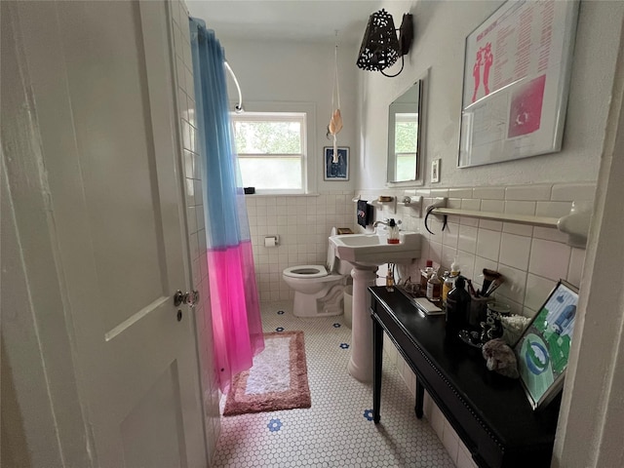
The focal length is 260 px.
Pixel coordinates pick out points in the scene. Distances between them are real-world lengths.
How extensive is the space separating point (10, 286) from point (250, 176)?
8.19ft

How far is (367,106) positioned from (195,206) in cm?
187

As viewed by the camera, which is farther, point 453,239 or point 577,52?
point 453,239

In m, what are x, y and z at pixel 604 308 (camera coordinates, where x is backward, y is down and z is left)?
(-0.32, 0.09, -0.37)

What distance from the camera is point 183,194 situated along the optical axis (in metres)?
0.94

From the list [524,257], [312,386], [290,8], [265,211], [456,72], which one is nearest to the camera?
[524,257]

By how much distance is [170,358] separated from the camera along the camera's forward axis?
2.50ft

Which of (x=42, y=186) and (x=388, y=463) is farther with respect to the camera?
(x=388, y=463)

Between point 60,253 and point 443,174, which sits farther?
point 443,174

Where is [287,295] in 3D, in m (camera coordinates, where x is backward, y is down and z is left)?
(-2.83, 0.69, 0.28)

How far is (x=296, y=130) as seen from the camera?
269cm

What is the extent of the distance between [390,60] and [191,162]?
4.46ft

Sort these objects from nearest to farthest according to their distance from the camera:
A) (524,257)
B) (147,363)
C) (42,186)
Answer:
(42,186), (147,363), (524,257)

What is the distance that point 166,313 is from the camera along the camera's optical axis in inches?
29.6

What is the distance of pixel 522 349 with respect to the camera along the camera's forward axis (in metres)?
0.70

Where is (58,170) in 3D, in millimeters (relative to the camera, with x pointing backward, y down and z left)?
(-407, -102, 405)

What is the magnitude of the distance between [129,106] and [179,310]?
1.96ft

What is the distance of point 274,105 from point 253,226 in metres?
1.22

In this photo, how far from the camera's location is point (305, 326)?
7.66 feet

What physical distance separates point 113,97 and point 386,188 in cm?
170

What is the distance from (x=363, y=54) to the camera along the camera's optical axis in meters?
1.64

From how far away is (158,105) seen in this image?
73 cm

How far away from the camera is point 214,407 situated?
121 centimetres
